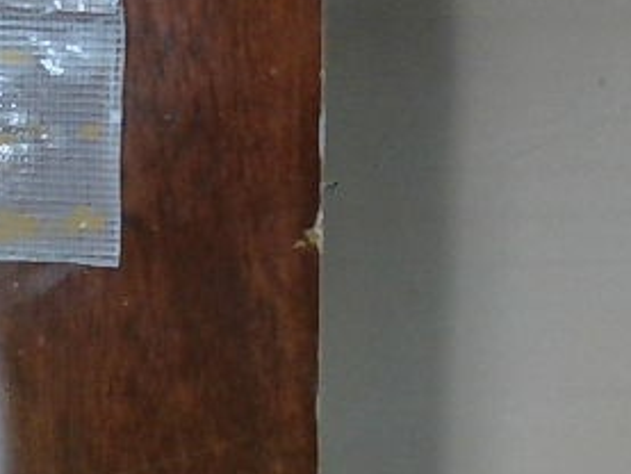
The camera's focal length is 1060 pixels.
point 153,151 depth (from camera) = 22.1cm
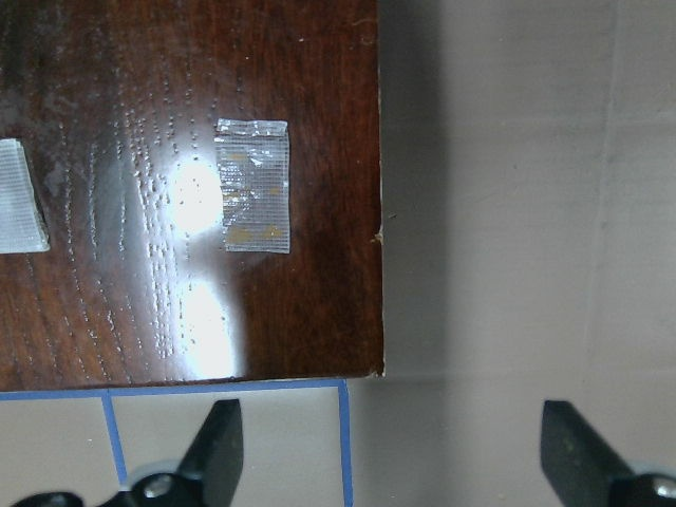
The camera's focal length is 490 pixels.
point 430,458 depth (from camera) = 50.7cm
